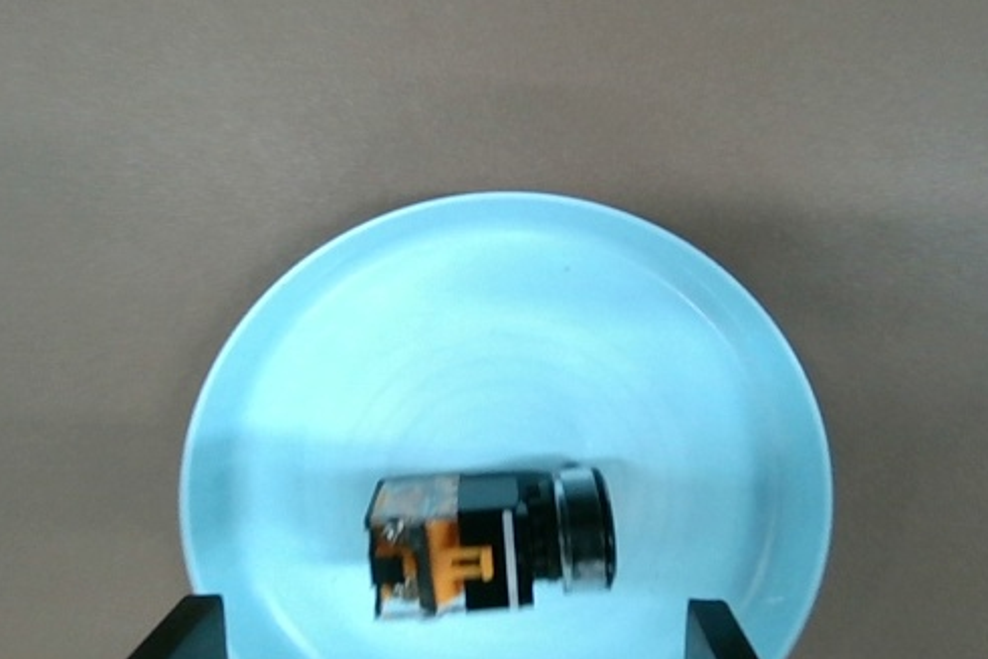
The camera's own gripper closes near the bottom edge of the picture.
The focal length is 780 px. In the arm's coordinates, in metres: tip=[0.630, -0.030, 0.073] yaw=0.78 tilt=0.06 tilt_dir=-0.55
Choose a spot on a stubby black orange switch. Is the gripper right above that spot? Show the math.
Stubby black orange switch: at (488, 549)
Where the gripper would land: (463, 556)
Gap right in the image ≈ 0.007 m
Gap up in the image ≈ 0.001 m
Image right, in the arm's axes = (cos(yaw), sin(yaw)) = (cos(0.78), sin(0.78)) = (0.711, 0.703)
Image up, in the arm's axes = (-sin(yaw), cos(yaw)) = (-0.703, 0.711)
Move = gap right × image right + gap up × image up = 0.007 × (0.711, 0.703) + 0.001 × (-0.703, 0.711) = (0.004, 0.006) m
New position = tip + move = (0.630, -0.030) + (0.004, 0.006) = (0.634, -0.024) m
Length of the move = √(0.004² + 0.006²) = 0.007 m
Lined up (within 0.02 m)? 0.007 < 0.02, so yes
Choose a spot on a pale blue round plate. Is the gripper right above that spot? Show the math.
Pale blue round plate: at (297, 400)
Where the gripper would land: (463, 556)
Gap right in the image ≈ -0.048 m
Gap up in the image ≈ 0.038 m
Image right, in the arm's axes = (cos(yaw), sin(yaw)) = (cos(0.78), sin(0.78)) = (0.711, 0.703)
Image up, in the arm's axes = (-sin(yaw), cos(yaw)) = (-0.703, 0.711)
Move = gap right × image right + gap up × image up = -0.048 × (0.711, 0.703) + 0.038 × (-0.703, 0.711) = (-0.061, -0.007) m
New position = tip + move = (0.630, -0.030) + (-0.061, -0.007) = (0.569, -0.037) m
Length of the move = √((-0.061)² + (-0.007)²) = 0.061 m
Lined up (within 0.02 m)? 0.061 ≥ 0.02, so no
